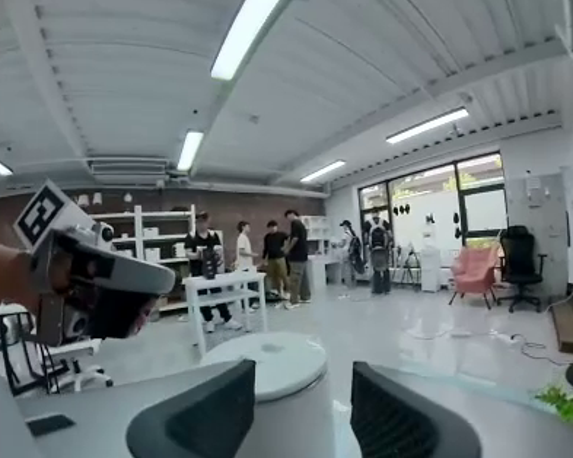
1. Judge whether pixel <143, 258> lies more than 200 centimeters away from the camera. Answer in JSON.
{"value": true}
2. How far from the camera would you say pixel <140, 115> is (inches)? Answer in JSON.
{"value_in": 102}
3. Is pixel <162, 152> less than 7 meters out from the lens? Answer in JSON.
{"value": true}
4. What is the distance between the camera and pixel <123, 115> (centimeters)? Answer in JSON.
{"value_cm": 249}
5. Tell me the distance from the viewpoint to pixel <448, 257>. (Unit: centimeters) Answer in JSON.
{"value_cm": 370}
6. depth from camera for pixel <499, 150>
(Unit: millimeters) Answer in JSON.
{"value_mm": 2868}
